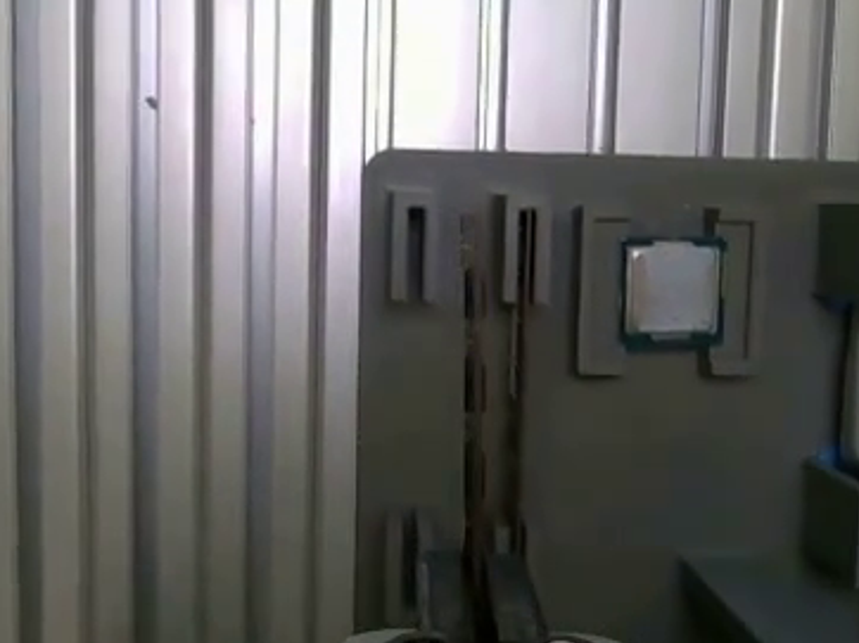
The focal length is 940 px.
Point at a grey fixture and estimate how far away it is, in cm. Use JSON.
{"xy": [644, 494], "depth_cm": 32.8}
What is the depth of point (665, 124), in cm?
32.4
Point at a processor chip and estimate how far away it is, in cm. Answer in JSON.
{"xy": [672, 290], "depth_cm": 31.1}
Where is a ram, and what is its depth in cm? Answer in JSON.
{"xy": [471, 411], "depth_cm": 32.0}
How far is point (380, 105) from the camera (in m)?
0.32
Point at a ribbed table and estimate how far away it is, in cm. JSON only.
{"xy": [1, 328], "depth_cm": 31.5}
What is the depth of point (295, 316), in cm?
32.2
